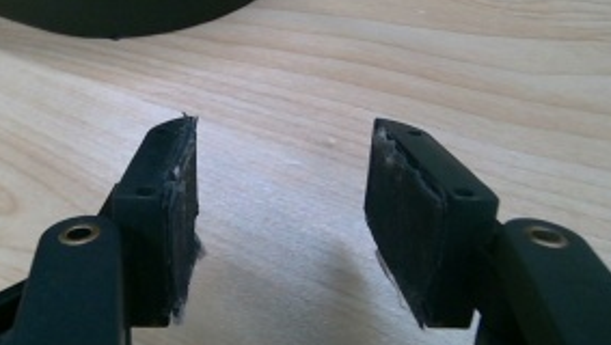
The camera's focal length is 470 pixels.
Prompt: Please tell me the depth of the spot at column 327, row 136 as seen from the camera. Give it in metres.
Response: 0.141m

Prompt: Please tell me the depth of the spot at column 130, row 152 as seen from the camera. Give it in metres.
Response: 0.132m

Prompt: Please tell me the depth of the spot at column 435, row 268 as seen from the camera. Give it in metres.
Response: 0.077m

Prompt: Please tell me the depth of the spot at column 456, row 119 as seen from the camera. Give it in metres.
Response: 0.148m

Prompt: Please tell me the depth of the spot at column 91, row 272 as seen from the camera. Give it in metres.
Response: 0.058m

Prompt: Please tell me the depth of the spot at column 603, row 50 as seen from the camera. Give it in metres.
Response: 0.168m

